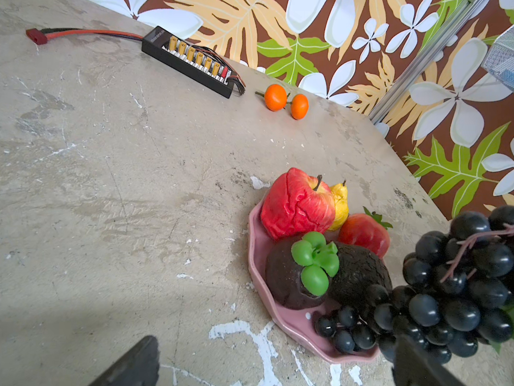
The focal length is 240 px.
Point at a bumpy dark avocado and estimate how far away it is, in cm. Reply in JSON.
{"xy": [363, 271], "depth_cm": 22.7}
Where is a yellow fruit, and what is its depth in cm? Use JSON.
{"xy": [341, 190], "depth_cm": 27.7}
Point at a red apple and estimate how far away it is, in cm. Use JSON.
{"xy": [298, 209], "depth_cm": 22.5}
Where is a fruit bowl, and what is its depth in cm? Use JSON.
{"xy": [293, 320], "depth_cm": 21.6}
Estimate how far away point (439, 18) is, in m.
0.66
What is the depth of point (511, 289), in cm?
13.9
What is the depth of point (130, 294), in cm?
17.6
